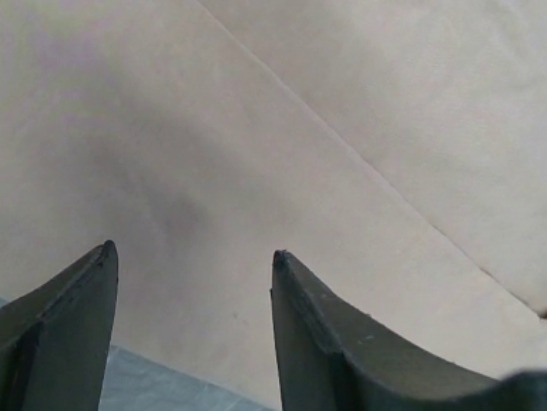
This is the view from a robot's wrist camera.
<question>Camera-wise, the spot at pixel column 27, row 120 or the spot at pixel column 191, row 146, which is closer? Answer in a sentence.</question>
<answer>Of the spot at pixel column 27, row 120 and the spot at pixel column 191, row 146, the one in front from the camera's view is the spot at pixel column 27, row 120.</answer>
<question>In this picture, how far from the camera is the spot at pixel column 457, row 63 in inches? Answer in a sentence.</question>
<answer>The estimated depth of the spot at pixel column 457, row 63 from the camera is 10.6 inches.</answer>
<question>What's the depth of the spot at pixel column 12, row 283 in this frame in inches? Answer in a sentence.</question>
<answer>The scene depth at the spot at pixel column 12, row 283 is 7.7 inches.</answer>
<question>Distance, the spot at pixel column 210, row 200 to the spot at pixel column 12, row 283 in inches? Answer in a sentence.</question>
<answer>The actual distance between the spot at pixel column 210, row 200 and the spot at pixel column 12, row 283 is close to 3.2 inches.</answer>
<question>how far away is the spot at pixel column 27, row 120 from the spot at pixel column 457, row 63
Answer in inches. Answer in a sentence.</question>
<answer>The estimated distance from the spot at pixel column 27, row 120 to the spot at pixel column 457, row 63 is 7.6 inches.</answer>
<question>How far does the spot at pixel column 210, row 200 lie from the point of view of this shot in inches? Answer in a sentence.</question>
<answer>The camera's distance to the spot at pixel column 210, row 200 comes out to 8.9 inches.</answer>
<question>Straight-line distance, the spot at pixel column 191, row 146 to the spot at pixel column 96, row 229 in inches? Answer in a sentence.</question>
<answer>Going straight from the spot at pixel column 191, row 146 to the spot at pixel column 96, row 229 covers 1.9 inches.</answer>
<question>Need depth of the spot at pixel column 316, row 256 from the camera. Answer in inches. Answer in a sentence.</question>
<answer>Looking through the camera, the spot at pixel column 316, row 256 is about 10.4 inches away.</answer>
